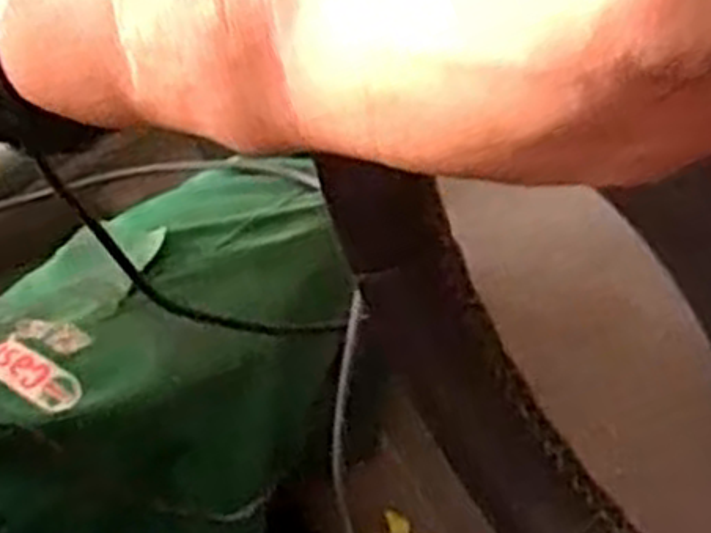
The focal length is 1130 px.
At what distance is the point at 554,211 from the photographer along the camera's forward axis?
2.721 ft

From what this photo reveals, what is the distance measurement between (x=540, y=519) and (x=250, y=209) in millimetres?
383

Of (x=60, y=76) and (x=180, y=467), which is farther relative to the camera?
(x=180, y=467)

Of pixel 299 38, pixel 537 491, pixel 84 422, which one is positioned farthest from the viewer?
pixel 84 422

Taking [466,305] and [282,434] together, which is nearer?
[466,305]

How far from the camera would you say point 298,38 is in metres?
0.215

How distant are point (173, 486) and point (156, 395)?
0.049 metres

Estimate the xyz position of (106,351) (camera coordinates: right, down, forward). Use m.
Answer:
(-0.130, 0.044, 0.583)

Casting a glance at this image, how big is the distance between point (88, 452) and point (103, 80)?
1.227 feet

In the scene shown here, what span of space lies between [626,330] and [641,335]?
0.035ft

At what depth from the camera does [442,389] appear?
334 mm

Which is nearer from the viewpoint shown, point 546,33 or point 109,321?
point 546,33

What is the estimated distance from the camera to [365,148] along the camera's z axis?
22.4 centimetres

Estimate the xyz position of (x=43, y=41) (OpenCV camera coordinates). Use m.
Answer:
(-0.063, -0.045, 0.227)

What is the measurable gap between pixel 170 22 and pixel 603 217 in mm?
636

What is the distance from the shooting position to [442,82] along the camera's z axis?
200mm

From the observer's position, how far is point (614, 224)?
808mm

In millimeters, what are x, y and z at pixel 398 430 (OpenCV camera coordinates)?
(29, 110, 757)

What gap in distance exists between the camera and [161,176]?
0.695 m

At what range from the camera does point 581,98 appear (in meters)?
0.191

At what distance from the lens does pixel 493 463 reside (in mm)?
328

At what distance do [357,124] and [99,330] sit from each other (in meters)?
0.399

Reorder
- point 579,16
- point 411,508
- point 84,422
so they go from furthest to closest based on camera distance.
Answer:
point 411,508, point 84,422, point 579,16
